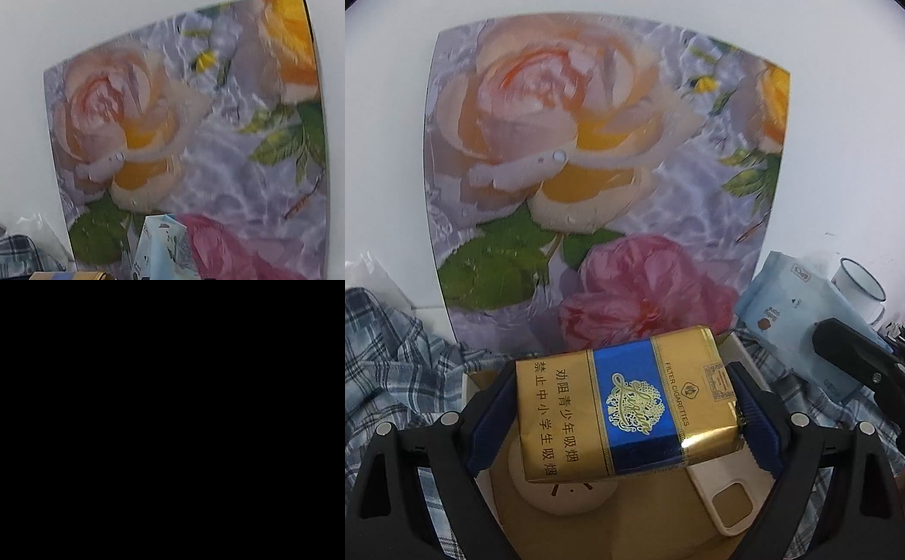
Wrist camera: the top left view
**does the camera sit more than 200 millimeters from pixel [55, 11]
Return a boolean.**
True

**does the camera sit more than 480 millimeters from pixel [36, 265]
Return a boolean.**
False

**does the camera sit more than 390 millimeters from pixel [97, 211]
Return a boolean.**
False

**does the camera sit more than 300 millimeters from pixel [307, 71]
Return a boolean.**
False

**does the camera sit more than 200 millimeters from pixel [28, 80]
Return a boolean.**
True

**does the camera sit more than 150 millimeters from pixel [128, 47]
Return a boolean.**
True

